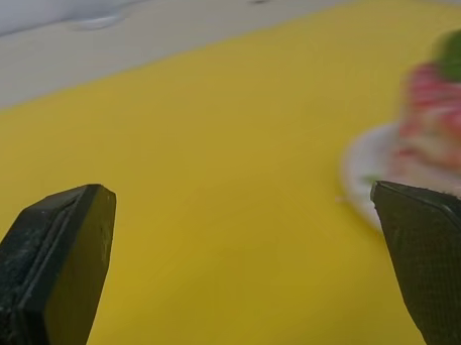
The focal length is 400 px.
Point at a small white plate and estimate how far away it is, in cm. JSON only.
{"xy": [368, 153], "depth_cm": 23.2}
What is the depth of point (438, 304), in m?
0.073
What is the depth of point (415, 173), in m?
0.202
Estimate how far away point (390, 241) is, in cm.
9.3
